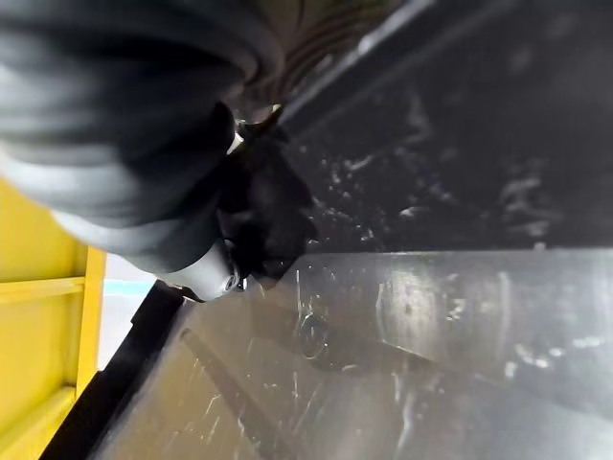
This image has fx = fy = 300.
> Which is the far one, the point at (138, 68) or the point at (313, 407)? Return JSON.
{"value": "point at (313, 407)"}
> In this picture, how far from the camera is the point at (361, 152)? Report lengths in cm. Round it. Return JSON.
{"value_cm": 7}
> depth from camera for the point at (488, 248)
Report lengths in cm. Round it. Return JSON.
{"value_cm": 7}
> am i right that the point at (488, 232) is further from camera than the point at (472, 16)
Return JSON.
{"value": true}
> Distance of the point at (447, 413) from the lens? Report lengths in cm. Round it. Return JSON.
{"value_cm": 6}
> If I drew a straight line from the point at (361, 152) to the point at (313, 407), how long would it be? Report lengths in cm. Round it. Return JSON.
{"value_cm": 7}
